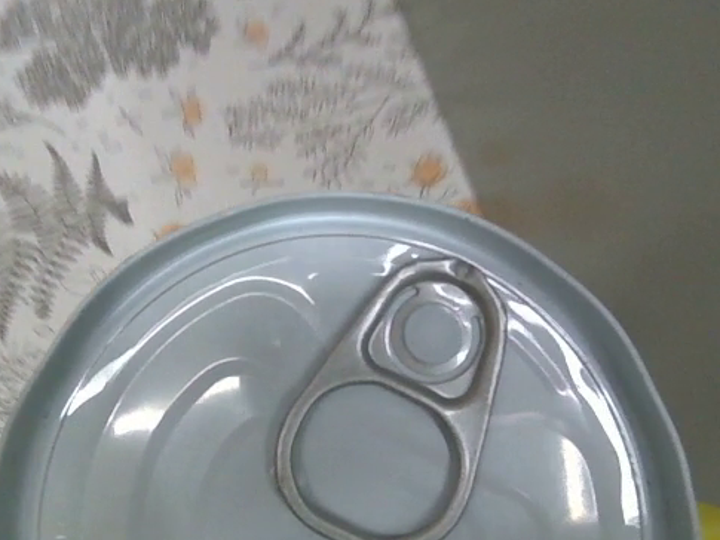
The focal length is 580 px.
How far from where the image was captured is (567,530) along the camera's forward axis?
0.07 metres

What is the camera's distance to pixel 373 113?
0.33 metres

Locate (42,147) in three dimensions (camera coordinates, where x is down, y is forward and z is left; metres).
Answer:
(-0.068, 0.313, 0.175)

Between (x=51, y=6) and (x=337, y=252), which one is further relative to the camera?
(x=51, y=6)

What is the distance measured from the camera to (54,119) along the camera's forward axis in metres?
0.32

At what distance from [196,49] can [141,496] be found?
31.4 cm

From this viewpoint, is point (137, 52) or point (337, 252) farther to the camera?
point (137, 52)

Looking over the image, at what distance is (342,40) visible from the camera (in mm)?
341

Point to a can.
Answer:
(343, 460)

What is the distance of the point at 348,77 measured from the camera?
0.33 metres

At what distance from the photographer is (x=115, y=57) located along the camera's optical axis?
0.33m

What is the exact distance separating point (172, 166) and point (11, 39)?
0.14 m

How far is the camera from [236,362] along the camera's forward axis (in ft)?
0.27

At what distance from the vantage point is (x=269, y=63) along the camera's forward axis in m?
0.33

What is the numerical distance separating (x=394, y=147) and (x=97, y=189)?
16.1cm

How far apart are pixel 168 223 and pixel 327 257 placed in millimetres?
235

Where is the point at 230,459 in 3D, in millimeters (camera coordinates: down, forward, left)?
(26, 77, 18)

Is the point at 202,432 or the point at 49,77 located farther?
the point at 49,77
